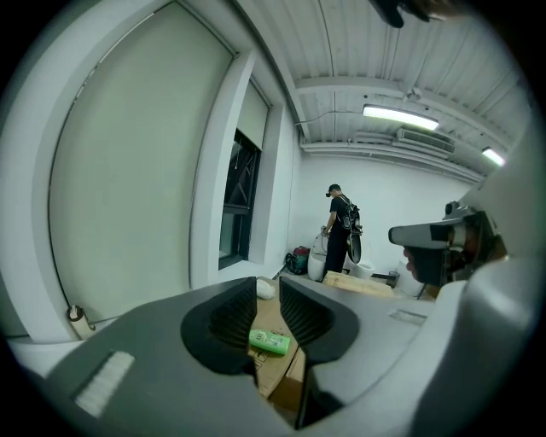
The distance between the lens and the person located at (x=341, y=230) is 178.6 centimeters.
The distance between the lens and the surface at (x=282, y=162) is 168.7 centimeters.
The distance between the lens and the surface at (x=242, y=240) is 162.4 centimeters.
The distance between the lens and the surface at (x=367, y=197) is 236.4 centimeters.
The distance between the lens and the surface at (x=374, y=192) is 230.2 centimeters.
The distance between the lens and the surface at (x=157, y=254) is 58.4 centimeters.
